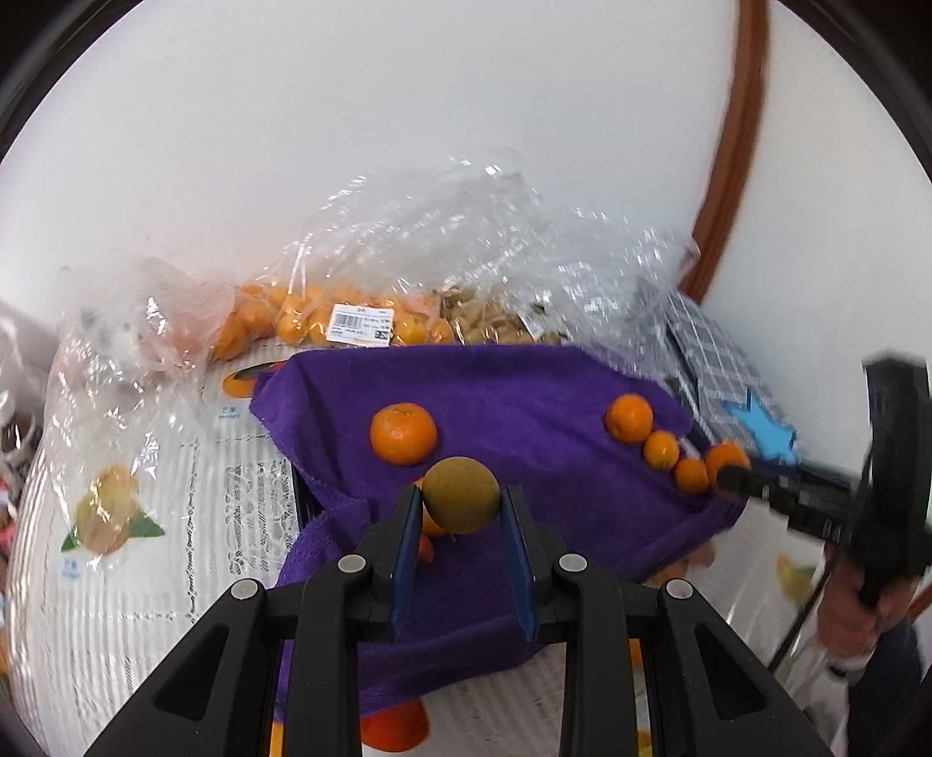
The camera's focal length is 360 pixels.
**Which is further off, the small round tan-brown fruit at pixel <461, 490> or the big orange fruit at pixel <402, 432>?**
the big orange fruit

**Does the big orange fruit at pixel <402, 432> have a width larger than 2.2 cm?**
yes

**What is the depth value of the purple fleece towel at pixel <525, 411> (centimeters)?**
29.3 cm

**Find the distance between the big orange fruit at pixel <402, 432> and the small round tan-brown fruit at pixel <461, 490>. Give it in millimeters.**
101 mm

